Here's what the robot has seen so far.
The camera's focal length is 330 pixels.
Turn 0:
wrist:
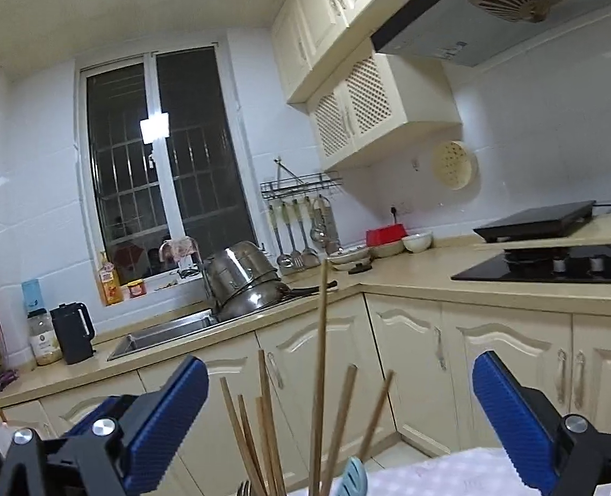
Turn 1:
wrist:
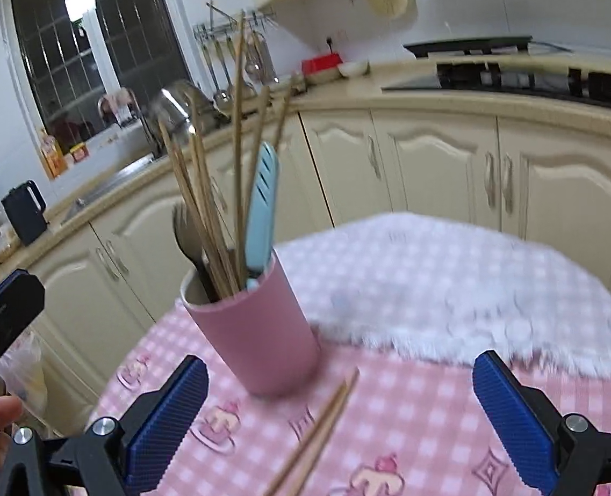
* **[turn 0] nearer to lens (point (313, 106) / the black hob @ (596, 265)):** black hob @ (596, 265)
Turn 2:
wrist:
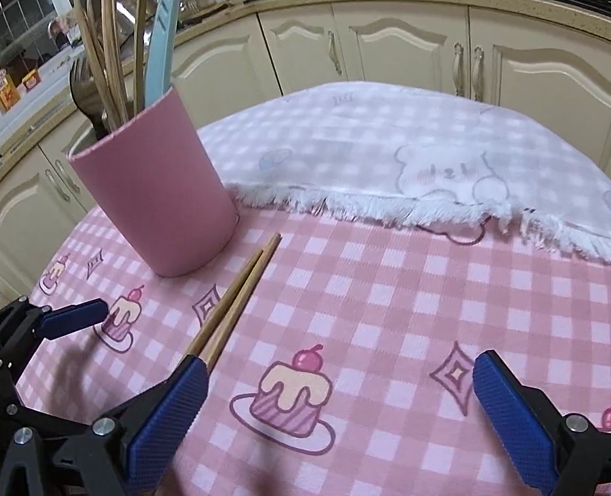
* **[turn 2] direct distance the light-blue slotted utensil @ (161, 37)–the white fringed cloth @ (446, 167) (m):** 0.21
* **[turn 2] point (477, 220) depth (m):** 0.17
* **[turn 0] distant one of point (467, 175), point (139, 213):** point (139, 213)
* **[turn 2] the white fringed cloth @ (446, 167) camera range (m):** 0.21
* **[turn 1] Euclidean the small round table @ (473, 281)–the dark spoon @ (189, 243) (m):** 0.27
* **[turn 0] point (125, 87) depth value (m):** 1.56
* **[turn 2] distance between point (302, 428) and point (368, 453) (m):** 0.03
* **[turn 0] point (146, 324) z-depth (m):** 1.45
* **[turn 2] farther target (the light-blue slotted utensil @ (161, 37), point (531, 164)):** point (531, 164)
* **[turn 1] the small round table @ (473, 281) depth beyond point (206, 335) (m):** 0.07
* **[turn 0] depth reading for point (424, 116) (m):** 1.17
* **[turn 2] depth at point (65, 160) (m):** 0.84
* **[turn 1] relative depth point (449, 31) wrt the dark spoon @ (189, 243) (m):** 0.77
